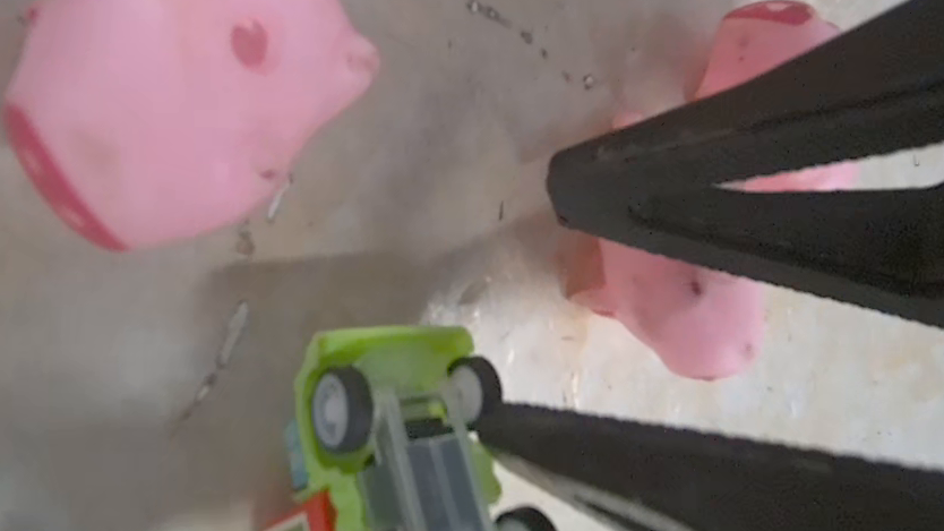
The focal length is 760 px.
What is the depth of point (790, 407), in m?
0.209
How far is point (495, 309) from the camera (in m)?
0.143
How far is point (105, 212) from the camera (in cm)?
7.5
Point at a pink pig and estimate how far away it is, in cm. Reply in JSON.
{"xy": [189, 58], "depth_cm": 8.0}
